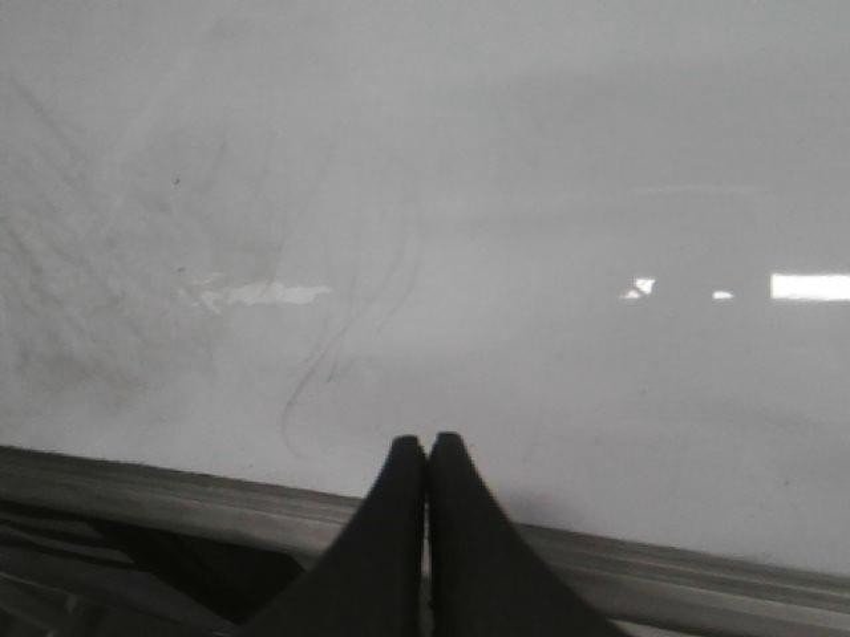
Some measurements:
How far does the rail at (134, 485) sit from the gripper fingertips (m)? About 0.158 m
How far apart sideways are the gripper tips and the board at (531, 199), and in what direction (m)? Right: 0.027 m
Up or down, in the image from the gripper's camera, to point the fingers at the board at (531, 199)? Up
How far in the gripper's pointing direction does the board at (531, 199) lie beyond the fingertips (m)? About 0.071 m
